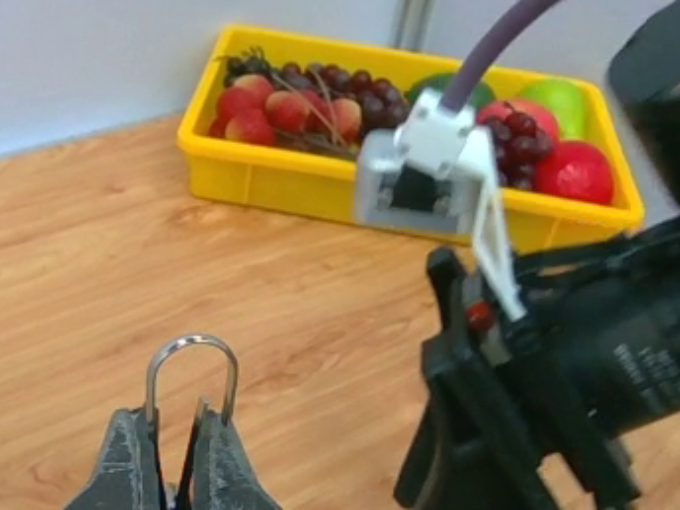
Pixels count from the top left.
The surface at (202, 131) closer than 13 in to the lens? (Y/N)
N
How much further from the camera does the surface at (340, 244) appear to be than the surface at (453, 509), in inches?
16.2 in
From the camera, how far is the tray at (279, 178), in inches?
27.9 in
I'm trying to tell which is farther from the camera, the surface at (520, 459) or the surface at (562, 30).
the surface at (562, 30)
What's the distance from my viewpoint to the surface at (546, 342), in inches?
11.2 in
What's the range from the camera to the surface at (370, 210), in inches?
11.4 in
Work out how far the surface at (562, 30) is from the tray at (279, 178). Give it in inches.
14.9 in
